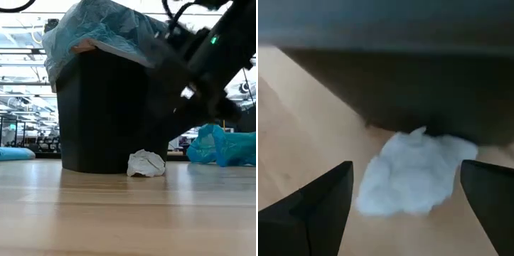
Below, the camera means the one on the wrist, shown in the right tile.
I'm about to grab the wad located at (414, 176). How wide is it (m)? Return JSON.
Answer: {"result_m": 0.050}
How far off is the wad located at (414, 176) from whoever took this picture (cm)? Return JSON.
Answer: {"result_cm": 13.2}
